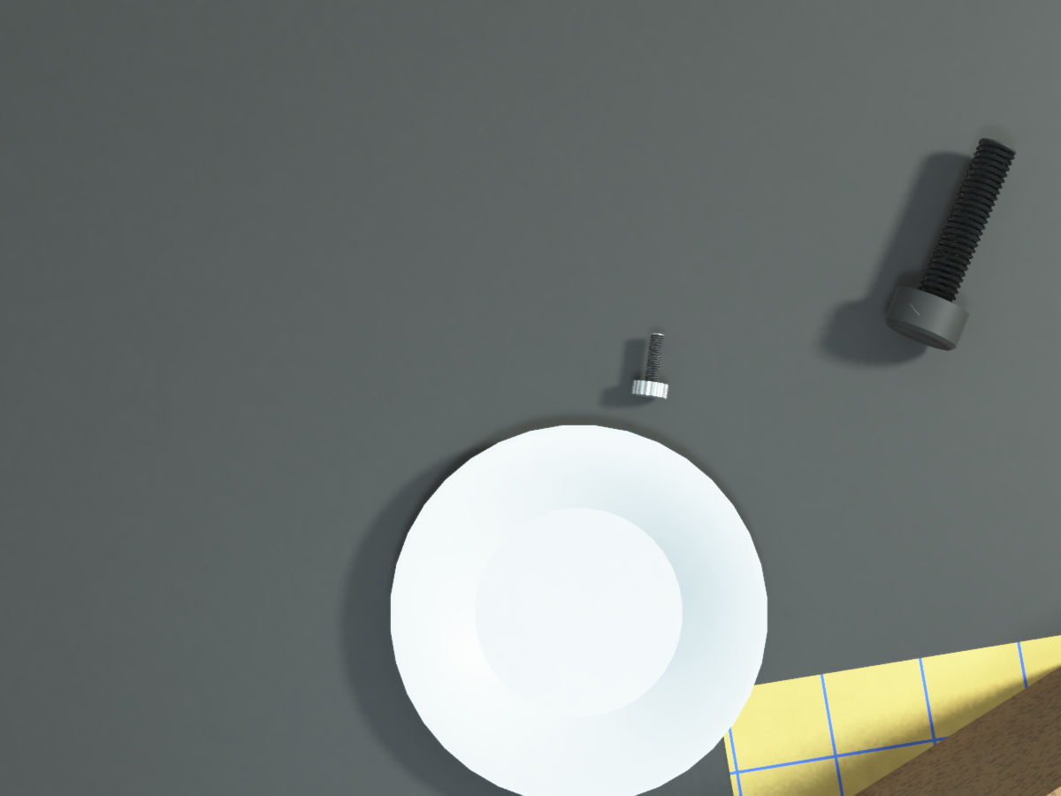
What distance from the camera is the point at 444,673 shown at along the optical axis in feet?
2.683

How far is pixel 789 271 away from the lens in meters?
0.837

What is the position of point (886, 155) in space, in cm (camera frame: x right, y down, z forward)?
(14.6, -9.9, 84.0)

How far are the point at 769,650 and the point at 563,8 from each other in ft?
0.904

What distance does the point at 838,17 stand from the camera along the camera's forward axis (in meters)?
0.843

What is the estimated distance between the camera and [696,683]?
0.817 metres

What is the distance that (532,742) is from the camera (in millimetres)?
817

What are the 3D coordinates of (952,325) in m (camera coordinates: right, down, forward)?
(0.166, -0.028, 0.808)

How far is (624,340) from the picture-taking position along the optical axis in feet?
2.745

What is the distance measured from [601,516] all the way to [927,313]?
0.152 m

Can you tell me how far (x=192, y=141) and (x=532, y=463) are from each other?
19.3 centimetres

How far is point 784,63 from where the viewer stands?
842 millimetres

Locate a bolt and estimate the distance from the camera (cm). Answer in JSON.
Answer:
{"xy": [652, 370], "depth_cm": 82.6}

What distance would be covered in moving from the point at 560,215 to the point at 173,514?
0.653ft

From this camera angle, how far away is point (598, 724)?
822 millimetres
